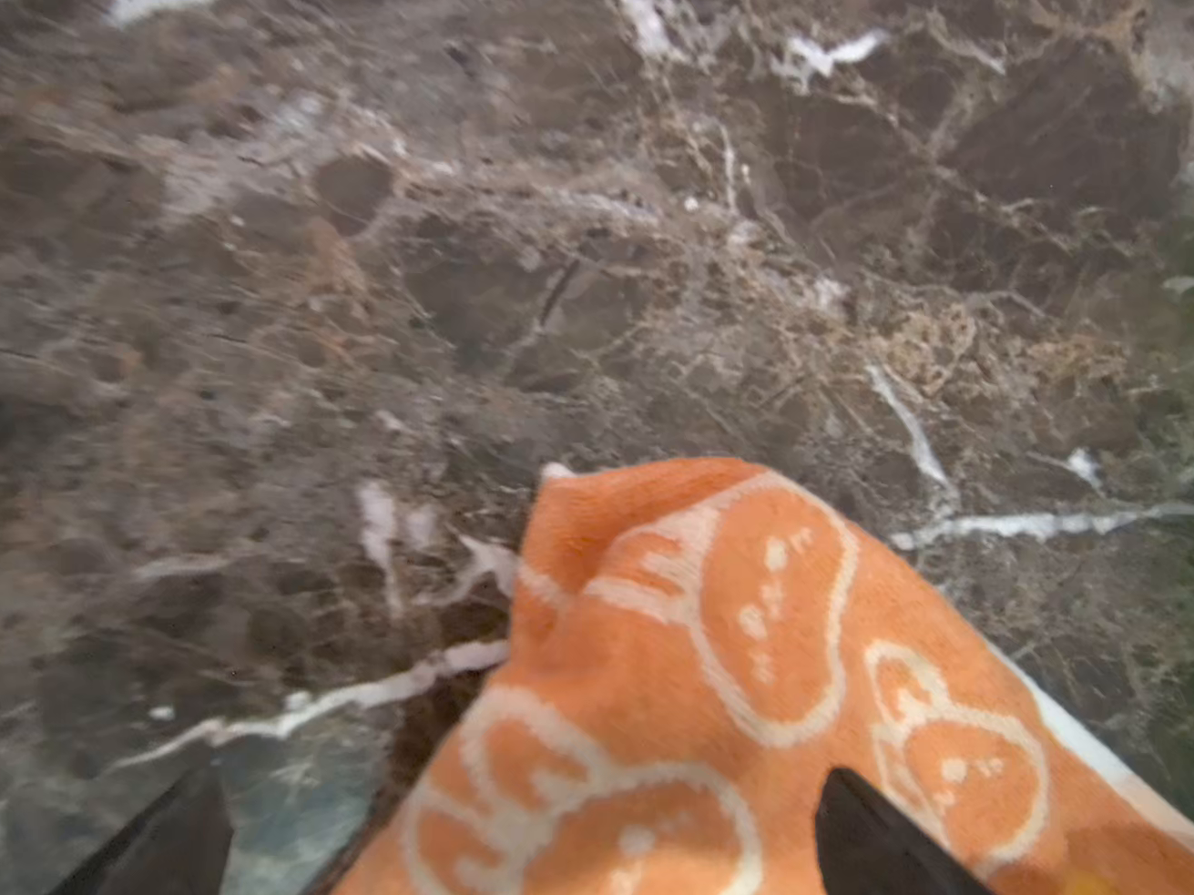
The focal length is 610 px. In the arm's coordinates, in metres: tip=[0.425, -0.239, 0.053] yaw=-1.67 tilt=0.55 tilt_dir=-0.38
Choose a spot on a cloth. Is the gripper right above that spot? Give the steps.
Cloth: pixel (735, 649)
Going straight down, the gripper lands at: (494, 764)
Offset right in the image: about 0.048 m
Offset up in the image: about 0.017 m
Image right, in the arm's axes = (cos(yaw), sin(yaw)) = (cos(-1.67), sin(-1.67)) = (-0.099, -0.995)
Image up, in the arm's axes = (-sin(yaw), cos(yaw)) = (0.995, -0.099)
Move = offset right * image right + offset up * image up = 0.048 * (-0.099, -0.995) + 0.017 * (0.995, -0.099) = (0.012, -0.049) m
Goal = tip + move = (0.425, -0.239) + (0.012, -0.049) = (0.437, -0.288) m
Distance to move = sqrt(0.012^2 + (-0.049)^2) = 0.050 m
Lined up (within 0.02 m)? 0.050 >= 0.02, so no
